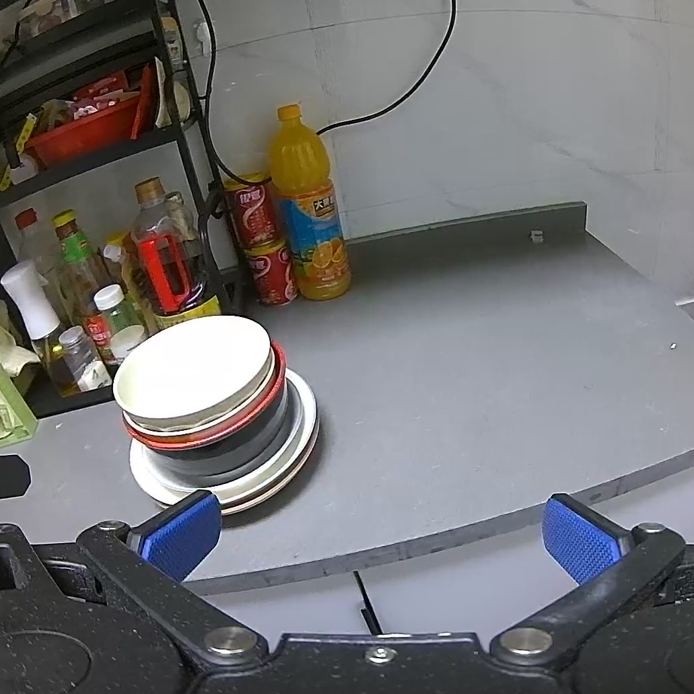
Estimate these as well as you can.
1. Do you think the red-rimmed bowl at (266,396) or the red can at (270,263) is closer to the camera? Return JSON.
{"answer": "red-rimmed bowl"}
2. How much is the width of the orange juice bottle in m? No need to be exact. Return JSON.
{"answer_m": 0.08}
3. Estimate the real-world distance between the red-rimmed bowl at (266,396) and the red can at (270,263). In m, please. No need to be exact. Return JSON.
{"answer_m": 0.34}
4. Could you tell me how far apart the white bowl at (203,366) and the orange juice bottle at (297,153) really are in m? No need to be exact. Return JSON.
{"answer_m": 0.32}
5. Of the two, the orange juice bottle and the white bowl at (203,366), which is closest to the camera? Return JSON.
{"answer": "white bowl"}
